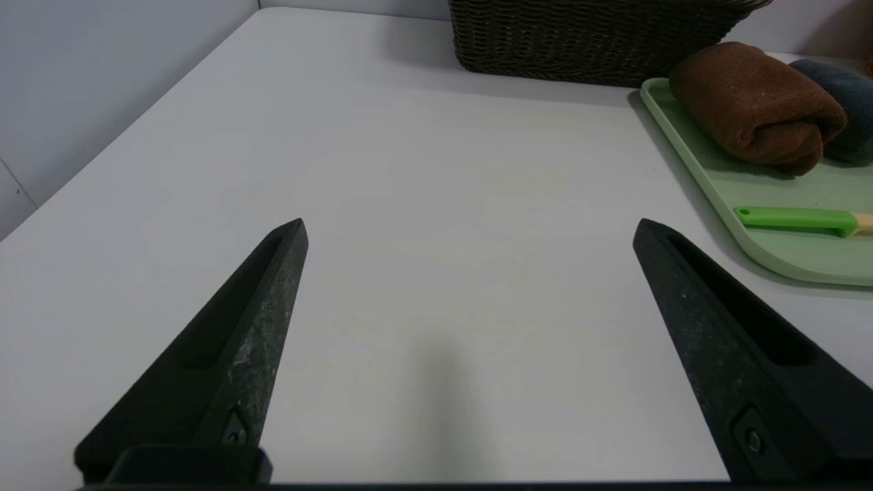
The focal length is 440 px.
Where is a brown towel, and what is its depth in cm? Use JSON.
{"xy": [762, 110], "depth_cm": 31.5}
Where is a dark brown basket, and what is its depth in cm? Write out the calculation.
Position in the image: (592, 41)
Endpoints: (455, 43), (714, 43)
Size in the image = 714 − 455 = 259 px
Actual size ≈ 23.6 cm
Depth = focal length × actual size / size in the image = 440 × 23.6 / 259 = 40.1 cm
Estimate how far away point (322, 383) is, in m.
0.197
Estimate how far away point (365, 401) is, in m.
0.192
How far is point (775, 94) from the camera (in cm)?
32.0
